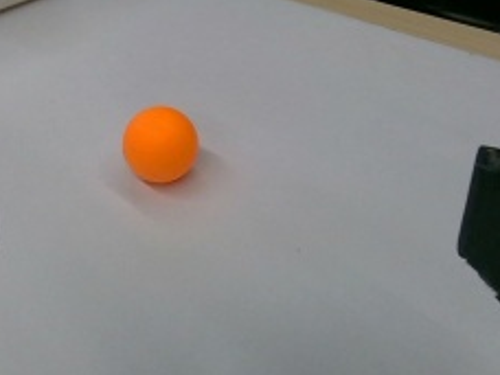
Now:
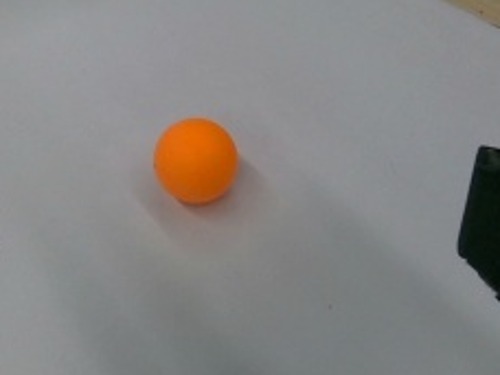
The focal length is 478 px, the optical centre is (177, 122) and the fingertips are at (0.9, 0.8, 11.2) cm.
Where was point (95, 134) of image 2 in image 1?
[67, 146]
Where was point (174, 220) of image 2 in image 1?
[147, 202]
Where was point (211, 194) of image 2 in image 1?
[178, 171]
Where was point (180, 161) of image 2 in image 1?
[148, 142]
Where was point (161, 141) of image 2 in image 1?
[128, 128]
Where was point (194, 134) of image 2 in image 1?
[158, 119]
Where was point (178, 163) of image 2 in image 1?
[146, 144]
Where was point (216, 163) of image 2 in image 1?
[180, 142]
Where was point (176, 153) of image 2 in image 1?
[143, 136]
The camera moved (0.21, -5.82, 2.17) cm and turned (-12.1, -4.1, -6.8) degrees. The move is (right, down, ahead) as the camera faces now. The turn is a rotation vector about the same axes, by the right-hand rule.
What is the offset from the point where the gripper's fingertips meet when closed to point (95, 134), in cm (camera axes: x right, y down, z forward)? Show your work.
In image 1: (67, 146)
Lens distortion: small
With the camera's turn undone = (67, 146) rotated by (12.1, 4.1, 6.8) degrees = (105, 34)
Shift in y = 34 - 134 = -100 px
Pixels from centre = 34 - 122 = -88 px
Depth = (focal length * move down - pixels from centre * move ahead) / shift = (478 * (-5.82) - (-88) * 2.17) / (-100) = (-2781.96 - (-190.96)) / (-100) = -2591 / (-100) = 25.9 cm
Right of the camera = (x - centre x) * depth / focal length = (95 - 177) * 25.9 / 478 = -4.4 cm
Down from the camera = (y - centre y) * depth / focal length = (134 - 122) * 25.9 / 478 = 0.7 cm
From the fingertips = (right, down, depth) - fingertips = (-4.4, 0.7, 25.9) - (0.9, 0.8, 11.2) = (-5.3, -0.1, 14.7) cm
Between the fingers? no
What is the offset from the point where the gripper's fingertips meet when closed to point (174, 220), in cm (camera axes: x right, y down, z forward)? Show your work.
In image 1: (147, 202)
Lens distortion: small
With the camera's turn undone = (147, 202) rotated by (12.1, 4.1, 6.8) degrees = (178, 98)
Shift in y = 98 - 220 = -122 px
Pixels from centre = 98 - 122 = -24 px
Depth = (focal length * move down - pixels from centre * move ahead) / shift = (478 * (-5.82) - (-24) * 2.17) / (-122) = (-2781.96 - (-52.08)) / (-122) = -2729.88 / (-122) = 22.4 cm
Right of the camera = (x - centre x) * depth / focal length = (174 - 177) * 22.4 / 478 = -0.1 cm
Down from the camera = (y - centre y) * depth / focal length = (220 - 122) * 22.4 / 478 = 4.6 cm
From the fingertips = (right, down, depth) - fingertips = (-0.1, 4.6, 22.4) - (0.9, 0.8, 11.2) = (-1.0, 3.8, 11.2) cm
Between the fingers? no
